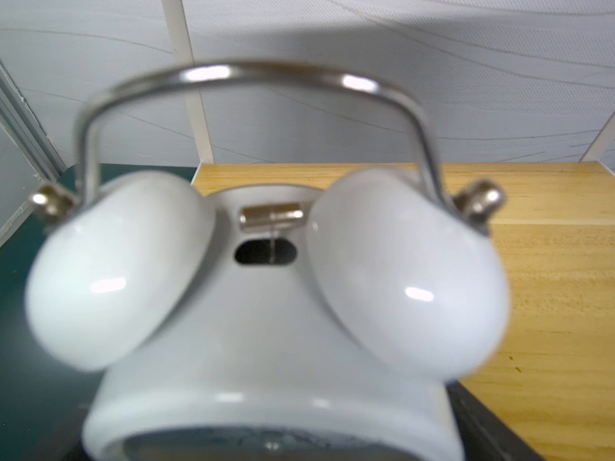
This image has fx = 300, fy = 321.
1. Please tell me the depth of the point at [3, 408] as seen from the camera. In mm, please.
258 millimetres
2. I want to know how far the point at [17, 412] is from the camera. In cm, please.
25.7 centimetres
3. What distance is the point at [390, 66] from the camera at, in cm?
38.5 centimetres
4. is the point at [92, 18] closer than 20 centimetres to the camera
no
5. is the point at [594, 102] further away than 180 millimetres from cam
yes
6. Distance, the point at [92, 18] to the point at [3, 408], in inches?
16.3 inches
